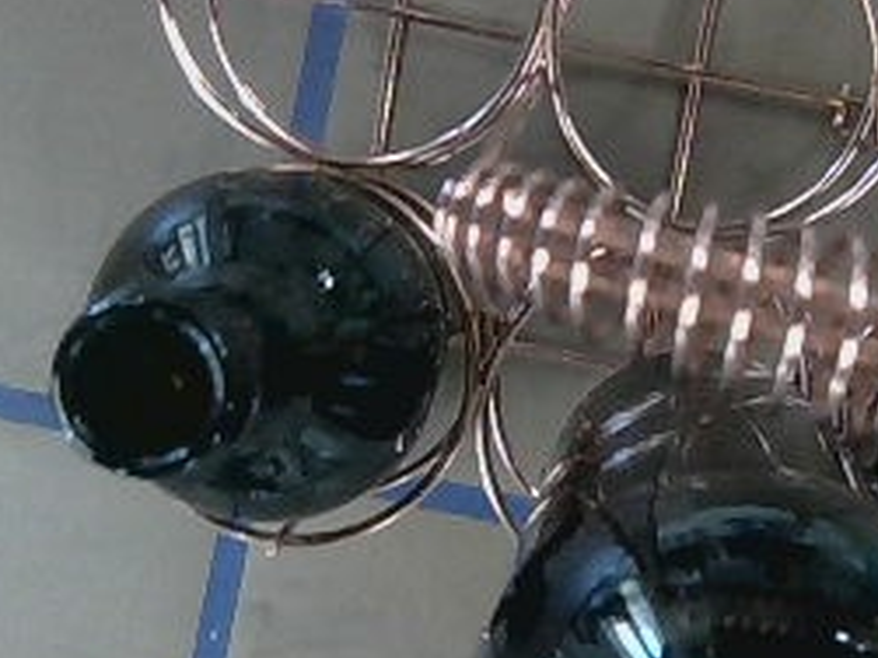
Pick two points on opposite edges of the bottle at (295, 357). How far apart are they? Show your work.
Actual size ≈ 6.8 cm
Opposite edges: (106, 260), (420, 422)
Size in pixels = √((420 − 106)² + (422 − 260)²) = 353 px
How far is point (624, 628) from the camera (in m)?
0.192
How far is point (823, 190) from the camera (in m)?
0.457
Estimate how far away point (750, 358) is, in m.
0.165
